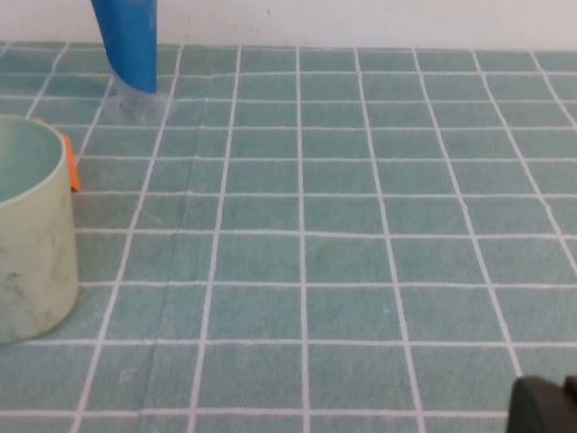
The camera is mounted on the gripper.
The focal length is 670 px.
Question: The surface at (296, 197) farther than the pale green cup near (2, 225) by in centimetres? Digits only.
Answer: 14.7

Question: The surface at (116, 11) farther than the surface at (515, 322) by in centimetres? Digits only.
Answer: 9.7

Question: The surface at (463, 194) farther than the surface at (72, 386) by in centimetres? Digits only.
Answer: 12.3

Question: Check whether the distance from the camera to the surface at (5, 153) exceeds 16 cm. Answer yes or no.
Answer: Yes

